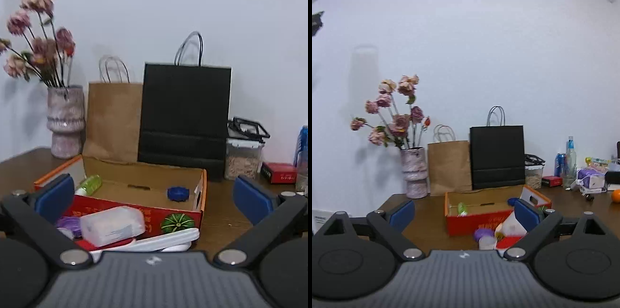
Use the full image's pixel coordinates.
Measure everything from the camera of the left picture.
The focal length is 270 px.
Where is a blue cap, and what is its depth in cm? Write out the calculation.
Pixel: (177, 194)
Endpoints: (166, 194), (190, 194)
Apparent size = 190 − 166 = 24 px
Real size ≈ 5.4 cm
Distance = focal length × real size ÷ apparent size = 270 × 5.4 ÷ 24 = 60.8 cm
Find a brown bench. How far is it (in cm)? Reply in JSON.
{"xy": [226, 219], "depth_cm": 52.7}
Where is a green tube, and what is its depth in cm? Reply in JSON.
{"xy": [89, 184], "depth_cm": 62.6}
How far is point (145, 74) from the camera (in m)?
0.775
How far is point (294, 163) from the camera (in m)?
0.786
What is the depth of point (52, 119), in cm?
84.7
